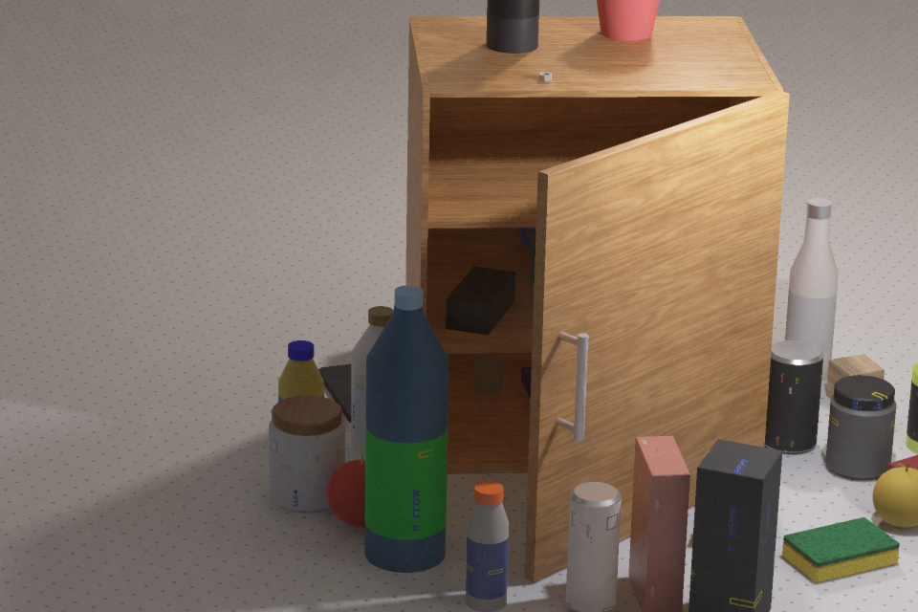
### Given pixel 181,276 and the block located at 480,300, return the one closer to the camera.
The block located at 480,300.

### Looking at this photo, what's the depth of pixel 313,405 (m)?
About 3.02 metres.

### Could you work out the distance between the bottle located at 406,441 and the block located at 480,300 (m)?
About 0.30 metres.

